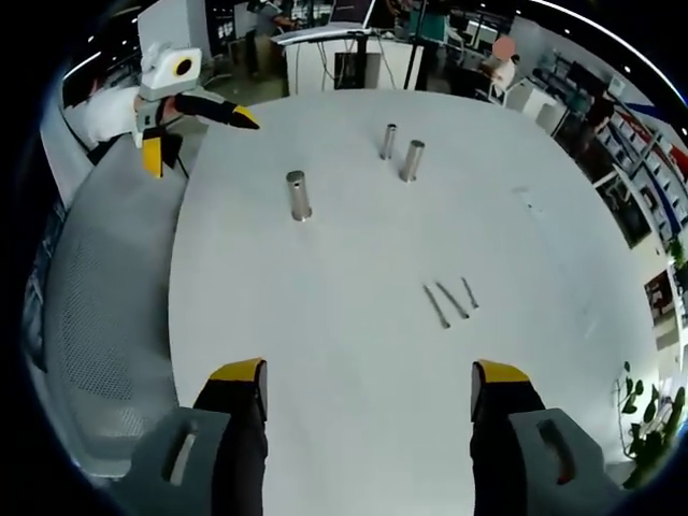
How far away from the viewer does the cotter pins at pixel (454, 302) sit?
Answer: ~9.3 inches
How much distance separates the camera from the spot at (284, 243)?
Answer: ~10.0 inches
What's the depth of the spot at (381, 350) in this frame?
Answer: ~8.2 inches
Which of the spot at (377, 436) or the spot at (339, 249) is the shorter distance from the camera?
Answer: the spot at (377, 436)
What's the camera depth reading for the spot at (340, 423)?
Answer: ~6.8 inches
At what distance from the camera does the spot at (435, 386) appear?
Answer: ~7.6 inches
